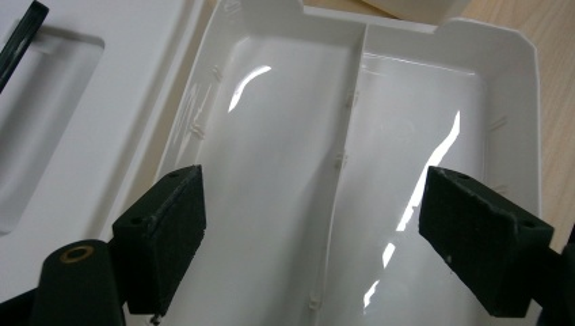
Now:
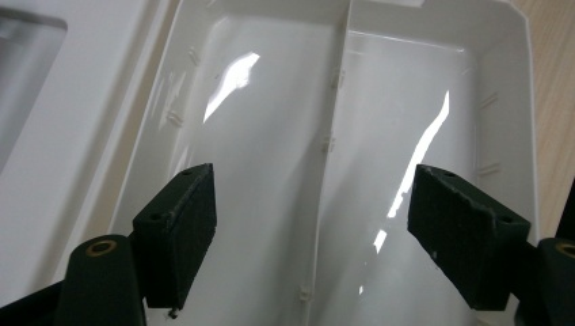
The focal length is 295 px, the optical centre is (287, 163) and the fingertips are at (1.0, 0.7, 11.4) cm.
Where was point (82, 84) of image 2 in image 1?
[115, 98]
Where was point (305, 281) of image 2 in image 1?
[315, 290]
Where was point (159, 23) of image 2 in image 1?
[187, 42]
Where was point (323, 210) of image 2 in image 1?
[334, 222]
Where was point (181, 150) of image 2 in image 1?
[201, 161]
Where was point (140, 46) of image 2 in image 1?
[169, 64]
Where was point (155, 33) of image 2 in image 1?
[183, 51]
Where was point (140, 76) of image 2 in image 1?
[168, 91]
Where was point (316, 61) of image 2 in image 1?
[332, 81]
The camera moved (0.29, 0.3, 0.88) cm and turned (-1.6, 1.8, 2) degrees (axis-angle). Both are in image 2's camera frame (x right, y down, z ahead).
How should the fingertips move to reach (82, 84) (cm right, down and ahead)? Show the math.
In image 1: (115, 98)
Lens distortion: small
With the camera's turn undone = (115, 98) rotated by (1.6, -1.8, -2) degrees = (99, 94)
Parallax in x = 99 - 82 = 17 px
Pixels from centre = 99 - 287 = -188 px
Depth = (focal length * move right - pixels from centre * move ahead) / parallax = (295 * 0.29 - (-188) * 0.88) / 17 = (85.55 - (-165.44)) / 17 = 250.99 / 17 = 14.8 cm
Right of the camera ~ -10.5 cm
Down from the camera ~ -3.9 cm
Offset = (right, down, depth) - fingertips = (-10.5, -3.9, 14.8) - (1.0, 0.7, 11.4) = (-11.5, -4.6, 3.4) cm
Between the fingers? no
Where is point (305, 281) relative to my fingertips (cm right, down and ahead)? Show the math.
In image 1: (315, 290)
Lens distortion: small
With the camera's turn undone = (315, 290) rotated by (1.6, -1.8, -2) degrees = (310, 279)
Parallax in x = 310 - 305 = 5 px, too small to triangulate
Estimated depth ~ 14.4 cm
Right of the camera = (x - centre x) * depth / focal length = (305 - 287) * 14.4 / 295 = 0.9 cm
Down from the camera = (y - centre y) * depth / focal length = (281 - 163) * 14.4 / 295 = 5.8 cm
Offset = (right, down, depth) - fingertips = (0.9, 5.8, 14.4) - (1.0, 0.7, 11.4) = (-0.1, 5.1, 3.0) cm
Between the fingers? no
